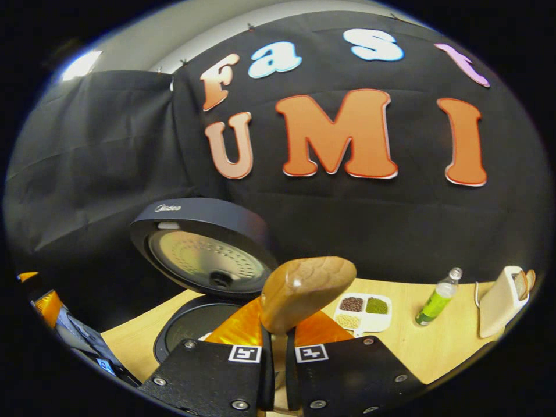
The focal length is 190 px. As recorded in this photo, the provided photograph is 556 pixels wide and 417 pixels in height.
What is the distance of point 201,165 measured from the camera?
0.799 m

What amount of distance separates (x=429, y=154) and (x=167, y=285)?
149.9 centimetres

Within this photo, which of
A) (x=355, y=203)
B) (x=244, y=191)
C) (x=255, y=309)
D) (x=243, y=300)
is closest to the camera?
(x=255, y=309)

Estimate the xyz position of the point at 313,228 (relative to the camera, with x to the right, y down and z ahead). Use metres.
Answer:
(0.122, 0.079, 0.625)

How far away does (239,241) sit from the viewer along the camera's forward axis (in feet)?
0.526

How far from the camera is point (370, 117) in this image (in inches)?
16.40

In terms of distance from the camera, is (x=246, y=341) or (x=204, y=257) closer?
(x=246, y=341)

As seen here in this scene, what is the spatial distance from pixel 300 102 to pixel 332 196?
35.5 cm

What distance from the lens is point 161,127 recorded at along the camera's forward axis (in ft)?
2.620

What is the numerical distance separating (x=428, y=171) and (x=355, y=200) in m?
0.249

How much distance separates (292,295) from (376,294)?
0.528 m

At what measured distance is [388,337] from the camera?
0.274 m

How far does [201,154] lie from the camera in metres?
0.785

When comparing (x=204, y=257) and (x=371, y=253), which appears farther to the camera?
(x=371, y=253)

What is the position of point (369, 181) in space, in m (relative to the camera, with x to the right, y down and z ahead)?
(0.262, -0.090, 0.484)

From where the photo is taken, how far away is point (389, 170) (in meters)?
0.443

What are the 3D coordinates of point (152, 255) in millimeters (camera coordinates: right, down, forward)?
(-190, 79, 228)

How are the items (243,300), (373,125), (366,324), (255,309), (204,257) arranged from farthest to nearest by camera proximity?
(373,125) > (366,324) > (243,300) > (204,257) > (255,309)

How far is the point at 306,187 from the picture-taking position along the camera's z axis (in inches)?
23.29

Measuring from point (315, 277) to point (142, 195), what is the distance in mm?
1023

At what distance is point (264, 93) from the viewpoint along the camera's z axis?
21.21 inches

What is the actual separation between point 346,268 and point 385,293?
1.718 ft

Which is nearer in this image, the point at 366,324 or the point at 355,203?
the point at 366,324
